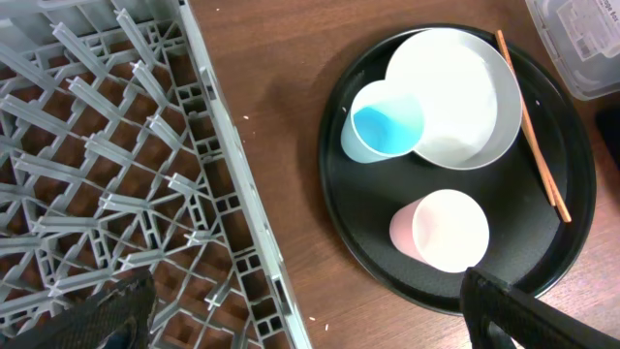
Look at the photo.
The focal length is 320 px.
- I want a half-size crop that includes the part of the round tray at 535,242. Which half do I discard, right or left?
- left
- If you push the light-blue cup at 384,122 sideways from its left side, as seen from the camera, does it move toward the gripper or away from the gripper?
- away from the gripper
